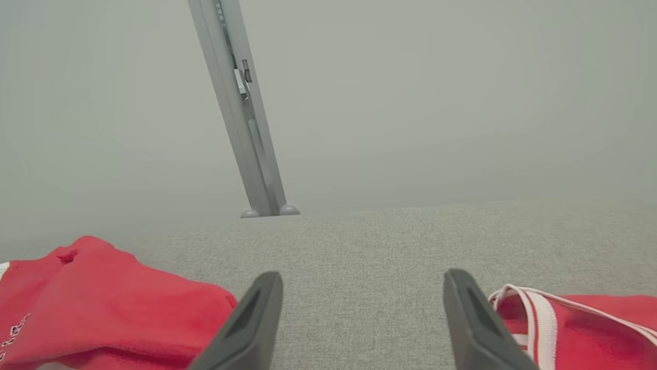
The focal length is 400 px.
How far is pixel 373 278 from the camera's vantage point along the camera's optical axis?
0.32m

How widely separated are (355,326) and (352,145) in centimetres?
47.8

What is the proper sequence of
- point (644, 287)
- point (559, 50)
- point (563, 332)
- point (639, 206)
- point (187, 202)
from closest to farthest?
point (563, 332) < point (644, 287) < point (639, 206) < point (559, 50) < point (187, 202)

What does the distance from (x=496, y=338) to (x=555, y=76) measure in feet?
2.12

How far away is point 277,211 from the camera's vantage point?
0.81 metres

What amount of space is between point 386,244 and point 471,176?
0.39 metres

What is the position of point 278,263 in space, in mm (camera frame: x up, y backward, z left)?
(-72, -365, 45)

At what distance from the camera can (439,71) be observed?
0.64 metres

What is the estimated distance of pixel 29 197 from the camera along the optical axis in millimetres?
873

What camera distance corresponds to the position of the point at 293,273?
0.34 m

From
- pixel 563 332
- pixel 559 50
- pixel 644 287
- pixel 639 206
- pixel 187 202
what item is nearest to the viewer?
pixel 563 332

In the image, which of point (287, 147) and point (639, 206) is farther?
point (287, 147)

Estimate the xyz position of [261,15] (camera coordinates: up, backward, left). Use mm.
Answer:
(254, -661, 101)

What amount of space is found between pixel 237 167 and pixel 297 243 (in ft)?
1.33

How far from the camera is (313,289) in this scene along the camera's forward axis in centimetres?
32.0

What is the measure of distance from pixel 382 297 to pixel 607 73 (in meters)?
0.54

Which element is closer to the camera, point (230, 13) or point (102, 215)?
point (230, 13)

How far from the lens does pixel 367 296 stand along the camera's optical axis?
30.0 cm

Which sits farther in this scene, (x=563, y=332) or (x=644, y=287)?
(x=644, y=287)

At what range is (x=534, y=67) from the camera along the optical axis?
611mm

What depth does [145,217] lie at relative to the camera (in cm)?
84.4

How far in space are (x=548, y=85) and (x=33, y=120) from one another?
0.90m

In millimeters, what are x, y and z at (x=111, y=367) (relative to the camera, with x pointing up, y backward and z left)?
(-92, -196, 110)
